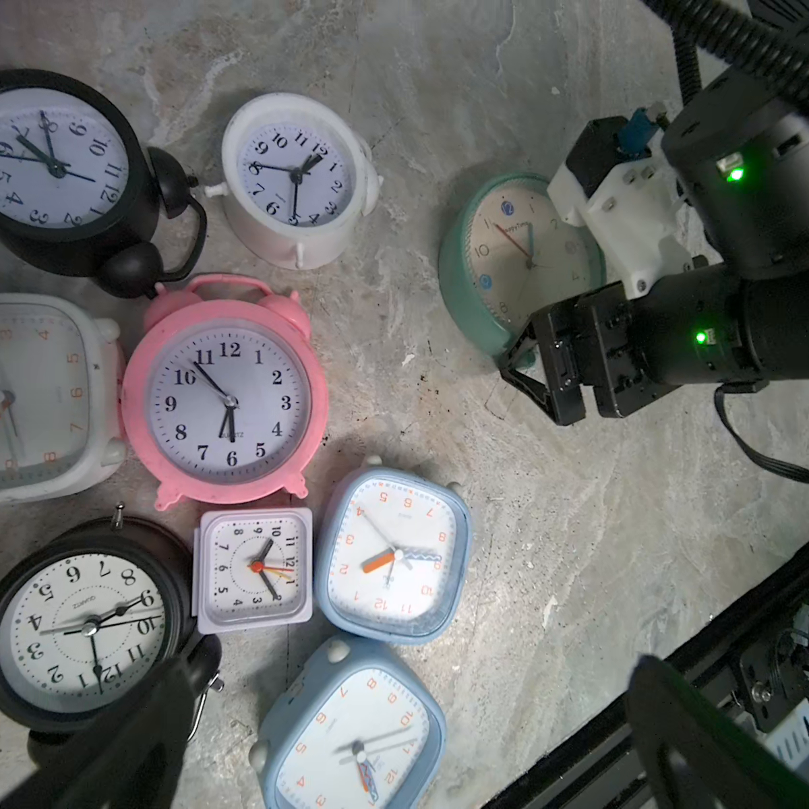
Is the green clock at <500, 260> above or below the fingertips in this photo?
above
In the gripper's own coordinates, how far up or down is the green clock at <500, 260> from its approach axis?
up by 3.3 centimeters
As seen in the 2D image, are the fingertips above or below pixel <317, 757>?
above
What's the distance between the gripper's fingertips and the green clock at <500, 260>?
27.8 centimeters
